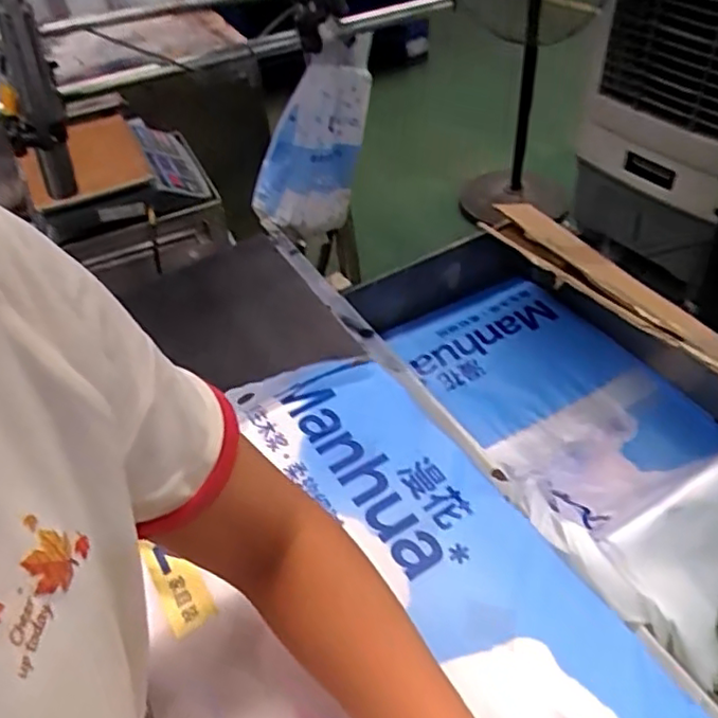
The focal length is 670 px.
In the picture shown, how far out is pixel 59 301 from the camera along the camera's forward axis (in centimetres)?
27.9

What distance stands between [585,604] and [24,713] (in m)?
0.390

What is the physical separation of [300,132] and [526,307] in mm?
451

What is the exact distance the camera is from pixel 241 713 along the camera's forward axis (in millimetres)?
458

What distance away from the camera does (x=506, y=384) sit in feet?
3.245

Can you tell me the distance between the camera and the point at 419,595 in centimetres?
50.7

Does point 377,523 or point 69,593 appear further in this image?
point 377,523

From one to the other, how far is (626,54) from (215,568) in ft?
7.880

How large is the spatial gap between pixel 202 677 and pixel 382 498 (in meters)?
0.193

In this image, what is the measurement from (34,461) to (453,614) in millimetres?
341

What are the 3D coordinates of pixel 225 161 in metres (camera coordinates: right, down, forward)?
(-0.353, -0.520, 1.765)

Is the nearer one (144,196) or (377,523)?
(377,523)

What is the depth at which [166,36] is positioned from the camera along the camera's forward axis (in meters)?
1.919

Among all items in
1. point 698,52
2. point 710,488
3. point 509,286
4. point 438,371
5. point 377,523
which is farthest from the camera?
point 698,52

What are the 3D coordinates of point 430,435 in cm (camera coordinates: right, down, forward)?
(6.6, 7.1, 61.5)

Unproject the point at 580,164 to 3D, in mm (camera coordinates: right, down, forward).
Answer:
(789, -691, 2383)

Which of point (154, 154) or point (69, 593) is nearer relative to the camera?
point (69, 593)

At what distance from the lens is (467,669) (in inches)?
18.25

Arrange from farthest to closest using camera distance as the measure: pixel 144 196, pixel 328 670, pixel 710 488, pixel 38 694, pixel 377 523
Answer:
pixel 144 196 → pixel 710 488 → pixel 377 523 → pixel 328 670 → pixel 38 694

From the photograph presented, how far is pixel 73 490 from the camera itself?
27.8 cm

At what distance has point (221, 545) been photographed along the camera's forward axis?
0.421 m

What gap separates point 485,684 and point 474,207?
216.9 centimetres

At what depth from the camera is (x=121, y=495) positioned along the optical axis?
304 millimetres
